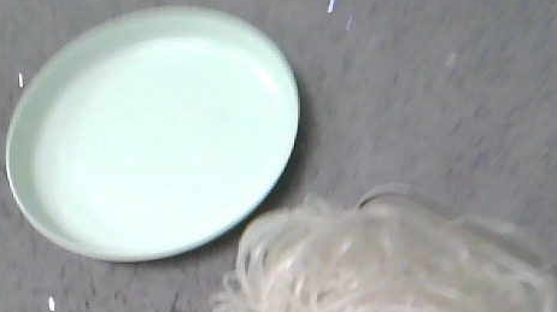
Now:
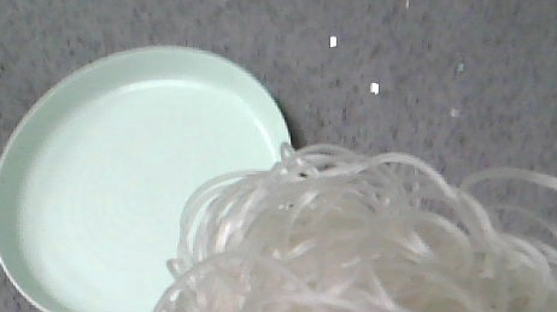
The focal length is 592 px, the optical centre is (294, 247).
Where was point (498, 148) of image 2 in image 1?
[490, 90]
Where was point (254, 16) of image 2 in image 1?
out of view
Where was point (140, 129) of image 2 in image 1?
[150, 81]
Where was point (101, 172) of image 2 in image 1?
[114, 121]
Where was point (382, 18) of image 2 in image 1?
out of view
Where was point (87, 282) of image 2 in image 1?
[103, 219]
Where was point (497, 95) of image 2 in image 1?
[488, 44]
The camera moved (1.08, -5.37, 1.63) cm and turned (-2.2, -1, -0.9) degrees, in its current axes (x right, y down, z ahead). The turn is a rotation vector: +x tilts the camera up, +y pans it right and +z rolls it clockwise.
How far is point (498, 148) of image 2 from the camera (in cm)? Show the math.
Match in image 1: (490, 90)
Lens distortion: small
Corrected for the turn = (490, 90) rotated by (2.2, 1, 0.9) degrees = (506, 68)
Shift in y = 68 - 148 = -80 px
Pixels from centre = 68 - 247 = -179 px
Depth = (focal length * move down - pixels from centre * move ahead) / shift = (592 * (-5.37) - (-179) * 1.63) / (-80) = (-3179.04 - (-291.77)) / (-80) = -2887.27 / (-80) = 36.1 cm
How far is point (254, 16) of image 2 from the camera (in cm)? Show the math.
Match in image 1: out of view, so can't triangulate
Depth: about 42.1 cm
